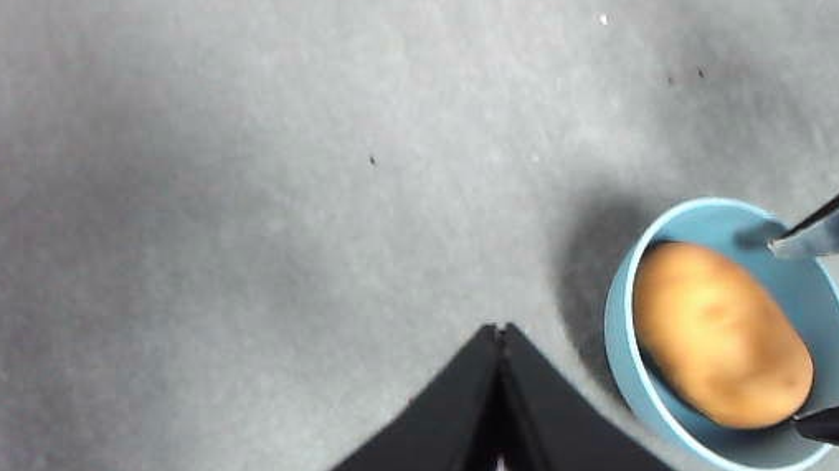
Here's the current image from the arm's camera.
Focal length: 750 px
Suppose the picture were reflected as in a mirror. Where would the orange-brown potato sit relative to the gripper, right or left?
left
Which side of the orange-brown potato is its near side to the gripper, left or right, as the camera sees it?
left
